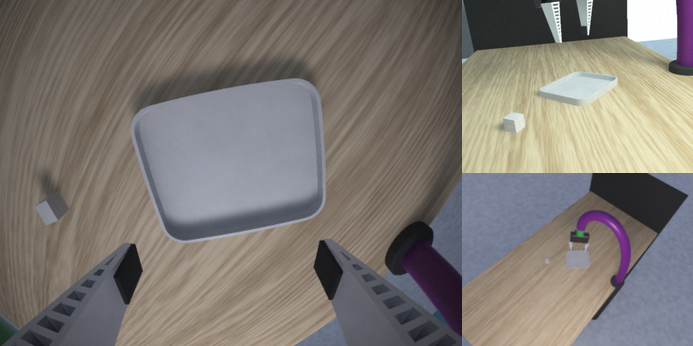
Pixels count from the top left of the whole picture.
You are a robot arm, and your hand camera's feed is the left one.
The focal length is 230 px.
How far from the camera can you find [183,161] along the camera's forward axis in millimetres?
196

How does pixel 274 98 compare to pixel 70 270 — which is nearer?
pixel 274 98

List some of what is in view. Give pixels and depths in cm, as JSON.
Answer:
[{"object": "block", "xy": [52, 208], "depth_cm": 18.5}, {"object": "tray", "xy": [234, 158], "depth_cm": 19.7}]

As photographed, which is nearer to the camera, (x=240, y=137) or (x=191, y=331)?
(x=240, y=137)

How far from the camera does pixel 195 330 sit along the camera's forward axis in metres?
0.294

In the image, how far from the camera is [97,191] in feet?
0.671

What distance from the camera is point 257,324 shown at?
294 millimetres

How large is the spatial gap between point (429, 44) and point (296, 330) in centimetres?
45.9

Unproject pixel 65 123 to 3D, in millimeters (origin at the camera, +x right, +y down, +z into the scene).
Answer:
(-162, -49, 178)

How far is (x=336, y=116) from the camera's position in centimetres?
19.1

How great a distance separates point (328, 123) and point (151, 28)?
0.178 meters

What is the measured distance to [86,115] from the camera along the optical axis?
0.178 meters

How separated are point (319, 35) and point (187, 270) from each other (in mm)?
278

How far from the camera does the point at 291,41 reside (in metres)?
0.166

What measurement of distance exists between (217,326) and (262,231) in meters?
0.190

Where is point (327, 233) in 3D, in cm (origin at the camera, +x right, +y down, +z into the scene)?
(11.0, 6.9, 23.7)

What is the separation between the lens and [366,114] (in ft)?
0.627

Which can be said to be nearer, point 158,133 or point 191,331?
point 158,133
